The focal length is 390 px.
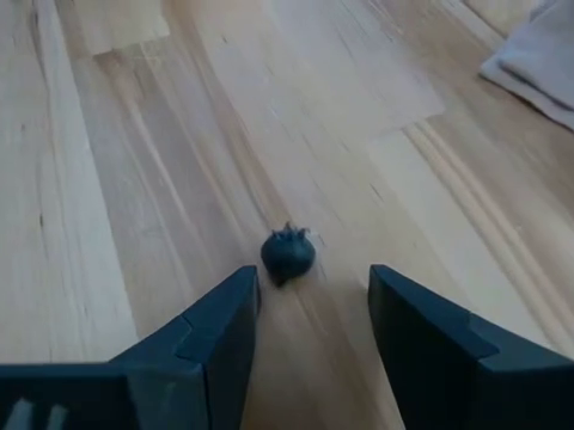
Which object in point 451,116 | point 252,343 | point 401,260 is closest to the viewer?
point 252,343

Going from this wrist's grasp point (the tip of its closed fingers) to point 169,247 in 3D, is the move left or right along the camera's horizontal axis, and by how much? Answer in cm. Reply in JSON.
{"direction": "left", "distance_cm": 4.5}

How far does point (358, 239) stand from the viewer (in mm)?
120

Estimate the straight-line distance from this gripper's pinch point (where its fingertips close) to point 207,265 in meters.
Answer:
0.033

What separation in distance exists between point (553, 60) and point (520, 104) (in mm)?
29

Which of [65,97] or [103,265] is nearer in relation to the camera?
[103,265]

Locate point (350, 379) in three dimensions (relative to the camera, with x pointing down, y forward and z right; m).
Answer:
(0.043, 0.100, 0.017)

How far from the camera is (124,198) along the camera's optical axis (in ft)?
0.413

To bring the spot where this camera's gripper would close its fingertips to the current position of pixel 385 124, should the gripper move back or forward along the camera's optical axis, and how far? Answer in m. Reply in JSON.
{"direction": "forward", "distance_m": 0.034}

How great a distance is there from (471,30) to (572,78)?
0.148ft

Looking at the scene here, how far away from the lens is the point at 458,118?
146 millimetres

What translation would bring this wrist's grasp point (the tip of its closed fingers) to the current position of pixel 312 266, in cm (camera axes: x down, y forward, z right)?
(-0.4, 0.6, -0.1)

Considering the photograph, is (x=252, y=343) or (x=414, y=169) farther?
(x=414, y=169)

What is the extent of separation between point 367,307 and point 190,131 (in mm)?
86

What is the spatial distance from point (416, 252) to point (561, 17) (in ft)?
0.475

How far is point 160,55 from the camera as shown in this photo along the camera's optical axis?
160 millimetres

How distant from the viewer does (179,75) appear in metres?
0.154

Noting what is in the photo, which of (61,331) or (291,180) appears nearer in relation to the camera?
(61,331)

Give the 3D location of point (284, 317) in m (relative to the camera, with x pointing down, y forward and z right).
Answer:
(0.029, 0.108, -0.001)

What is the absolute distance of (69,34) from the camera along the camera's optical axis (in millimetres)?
167

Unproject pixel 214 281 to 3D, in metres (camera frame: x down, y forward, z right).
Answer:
(0.019, 0.113, -0.021)

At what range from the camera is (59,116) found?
14.3cm

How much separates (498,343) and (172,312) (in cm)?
8.0

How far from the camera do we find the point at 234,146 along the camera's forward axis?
0.451 feet

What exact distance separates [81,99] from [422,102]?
0.131 metres

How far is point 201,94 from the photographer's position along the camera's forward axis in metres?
0.149

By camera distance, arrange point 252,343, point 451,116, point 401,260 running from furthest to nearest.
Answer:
point 451,116
point 401,260
point 252,343
